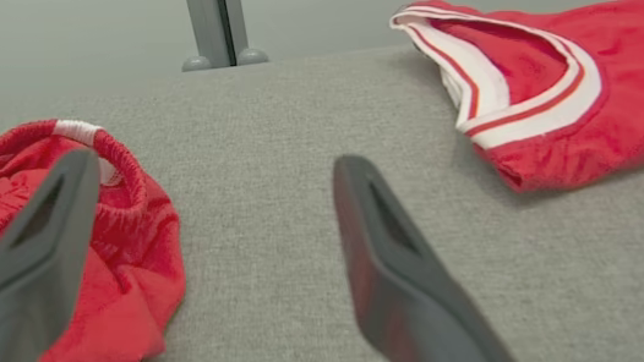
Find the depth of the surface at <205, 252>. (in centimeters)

26.5 cm

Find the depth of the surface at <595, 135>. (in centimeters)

28.4 cm

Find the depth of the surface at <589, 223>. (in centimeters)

26.8 cm

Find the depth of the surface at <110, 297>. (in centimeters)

21.4 cm

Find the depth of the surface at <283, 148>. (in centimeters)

32.9 cm

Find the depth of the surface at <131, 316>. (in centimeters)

20.4 cm

